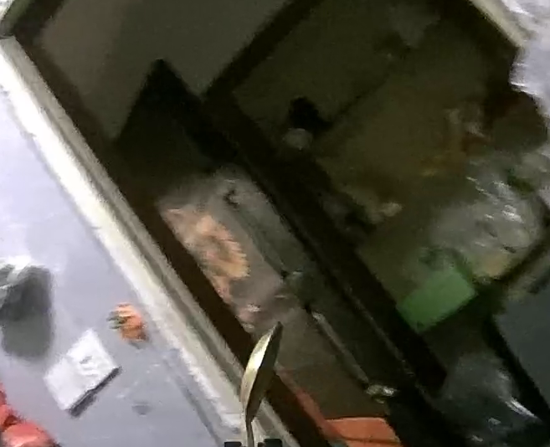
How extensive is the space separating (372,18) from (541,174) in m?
0.817

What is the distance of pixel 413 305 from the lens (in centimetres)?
206.8

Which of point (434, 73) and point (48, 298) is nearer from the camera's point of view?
point (48, 298)

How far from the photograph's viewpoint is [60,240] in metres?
1.129

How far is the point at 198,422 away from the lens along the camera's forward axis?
1014mm

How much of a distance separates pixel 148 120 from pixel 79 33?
1.261 feet

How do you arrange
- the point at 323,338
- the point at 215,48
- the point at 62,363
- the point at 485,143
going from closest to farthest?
the point at 62,363, the point at 323,338, the point at 485,143, the point at 215,48

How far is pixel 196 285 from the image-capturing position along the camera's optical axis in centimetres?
112.1

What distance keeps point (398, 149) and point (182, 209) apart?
0.787 meters

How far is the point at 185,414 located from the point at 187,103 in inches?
45.52

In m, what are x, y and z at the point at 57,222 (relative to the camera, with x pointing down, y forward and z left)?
(-0.009, 1.132, 0.411)

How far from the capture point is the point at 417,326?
2.056 meters

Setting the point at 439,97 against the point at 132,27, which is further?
the point at 439,97

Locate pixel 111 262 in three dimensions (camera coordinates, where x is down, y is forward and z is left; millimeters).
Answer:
(66, 1078, 289)

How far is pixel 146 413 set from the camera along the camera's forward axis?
106.1 centimetres

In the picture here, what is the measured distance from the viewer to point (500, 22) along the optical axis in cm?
81.9

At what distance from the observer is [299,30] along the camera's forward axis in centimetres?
230.5
